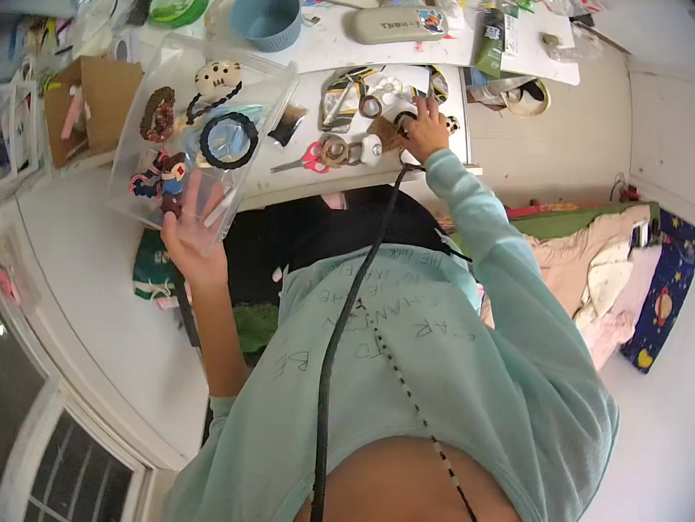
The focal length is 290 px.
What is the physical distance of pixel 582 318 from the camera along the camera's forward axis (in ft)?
3.654

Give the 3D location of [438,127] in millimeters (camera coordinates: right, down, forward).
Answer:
(150, -222, 426)

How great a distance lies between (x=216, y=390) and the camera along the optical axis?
0.326 m

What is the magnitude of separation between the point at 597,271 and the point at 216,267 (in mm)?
1479

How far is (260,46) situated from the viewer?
35.7 cm

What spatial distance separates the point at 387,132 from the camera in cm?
51.0

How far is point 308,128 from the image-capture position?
0.499 metres

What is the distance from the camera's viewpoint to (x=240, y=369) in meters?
0.349

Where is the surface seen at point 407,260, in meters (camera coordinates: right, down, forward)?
(0.086, -0.001, 0.405)

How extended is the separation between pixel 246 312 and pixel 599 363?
1957 millimetres

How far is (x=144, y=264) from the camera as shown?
0.835 metres

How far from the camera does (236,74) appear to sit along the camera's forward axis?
23.8cm

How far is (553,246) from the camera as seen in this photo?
915 millimetres

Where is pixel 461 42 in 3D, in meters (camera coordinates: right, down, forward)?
(0.207, -0.402, 0.383)
